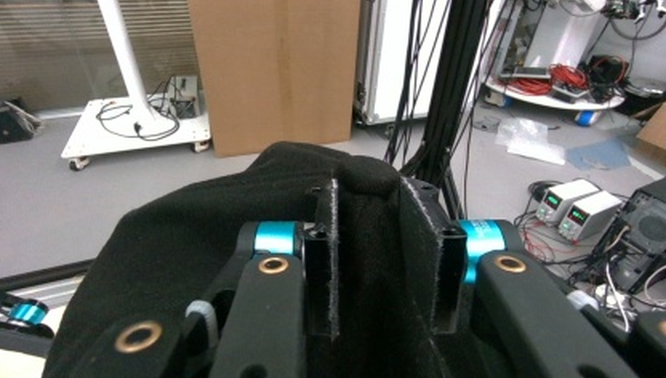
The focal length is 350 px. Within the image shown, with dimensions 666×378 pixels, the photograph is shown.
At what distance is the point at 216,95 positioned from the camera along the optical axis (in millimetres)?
1663

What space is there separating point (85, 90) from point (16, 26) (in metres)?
0.419

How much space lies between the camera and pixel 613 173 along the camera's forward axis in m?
1.893

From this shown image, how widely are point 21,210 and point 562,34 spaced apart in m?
3.275

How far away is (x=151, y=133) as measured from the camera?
1.900 meters

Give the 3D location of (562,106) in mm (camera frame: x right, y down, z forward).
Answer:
(1531, -550, 2306)

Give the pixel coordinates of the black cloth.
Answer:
(194,231)

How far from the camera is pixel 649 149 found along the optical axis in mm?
2083

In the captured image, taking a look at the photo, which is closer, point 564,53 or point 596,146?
point 596,146

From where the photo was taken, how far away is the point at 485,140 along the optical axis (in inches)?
84.38

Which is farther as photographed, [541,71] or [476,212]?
[541,71]

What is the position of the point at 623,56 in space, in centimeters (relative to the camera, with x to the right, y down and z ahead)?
(216.1, -98.3, 257.5)

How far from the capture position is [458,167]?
1888 mm

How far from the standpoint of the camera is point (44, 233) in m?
1.415

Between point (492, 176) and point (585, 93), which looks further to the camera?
point (585, 93)

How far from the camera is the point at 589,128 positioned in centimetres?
233.1

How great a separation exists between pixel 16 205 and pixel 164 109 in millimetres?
881

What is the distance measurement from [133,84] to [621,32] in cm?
332.1
